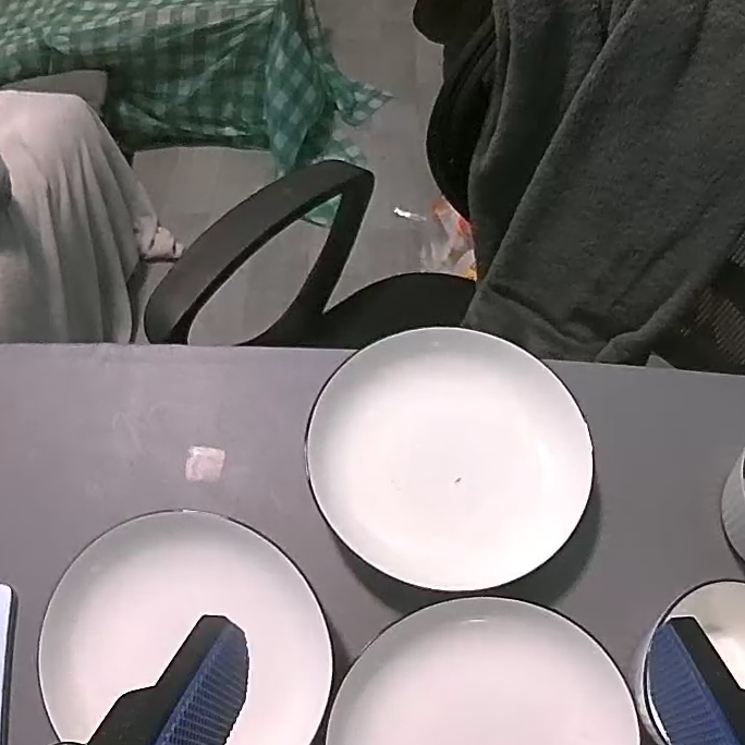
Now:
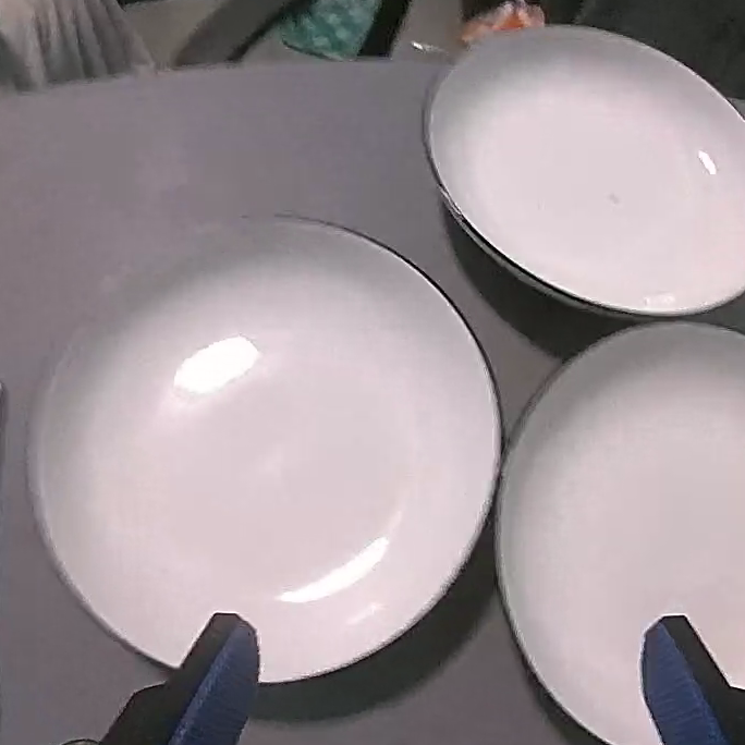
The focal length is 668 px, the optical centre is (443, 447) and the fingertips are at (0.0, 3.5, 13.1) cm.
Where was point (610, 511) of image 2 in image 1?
[420, 730]
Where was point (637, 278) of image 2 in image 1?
[462, 551]
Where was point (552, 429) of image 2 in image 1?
[373, 675]
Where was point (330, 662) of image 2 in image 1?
out of view
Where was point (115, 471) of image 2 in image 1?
[90, 671]
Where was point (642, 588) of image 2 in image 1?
out of view
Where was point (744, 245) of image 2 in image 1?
[553, 522]
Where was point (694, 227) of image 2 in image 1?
[519, 503]
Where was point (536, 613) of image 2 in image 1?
out of view
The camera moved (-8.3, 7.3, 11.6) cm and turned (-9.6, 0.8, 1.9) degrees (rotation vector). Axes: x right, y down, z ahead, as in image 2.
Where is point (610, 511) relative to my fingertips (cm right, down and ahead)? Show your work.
Match in image 1: (420, 730)
Lens distortion: large, but it mostly cancels out here
With the camera's turn undone = (420, 730) rotated by (9.6, -0.8, -1.9) degrees = (419, 606)
Shift in x = 419 − 610 = -191 px
Pixels from centre = 419 − 443 = -24 px
Depth = (focal length × move right − pixels from centre × move ahead) ÷ shift = (668 × (-8.3) − (-24) × 11.6) ÷ (-191) = (-5544.4 − (-278.4)) ÷ (-191) = -5266 ÷ (-191) = 27.6 cm
Right of the camera ≈ 7.1 cm
Down from the camera ≈ 2.7 cm
From the fingertips = (right, down, depth) − fingertips = (7.1, 2.7, 27.6) − (0.0, 3.5, 13.1) = (7.1, -0.8, 14.5) cm
Between the fingers? no
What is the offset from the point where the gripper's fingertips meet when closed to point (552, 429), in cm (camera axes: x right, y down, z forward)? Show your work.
Match in image 1: (373, 675)
Lens distortion: small
With the camera's turn undone = (373, 675) rotated by (9.6, -0.8, -1.9) degrees = (372, 558)
Shift in x = 372 − 552 = -180 px
Pixels from centre = 372 − 443 = -71 px
Depth = (focal length × move right − pixels from centre × move ahead) ÷ shift = (668 × (-8.3) − (-71) × 11.6) ÷ (-180) = (-5544.4 − (-823.6)) ÷ (-180) = -4720.8 ÷ (-180) = 26.2 cm
Right of the camera = (x − centre x) × depth ÷ focal length = (552 − 443) × 26.2 ÷ 668 = 4.3 cm
Down from the camera = (y − centre y) × depth ÷ focal length = (429 − 447) × 26.2 ÷ 668 = -0.7 cm
From the fingertips = (right, down, depth) − fingertips = (4.3, -0.7, 26.2) − (0.0, 3.5, 13.1) = (4.3, -4.2, 13.1) cm
Between the fingers? no
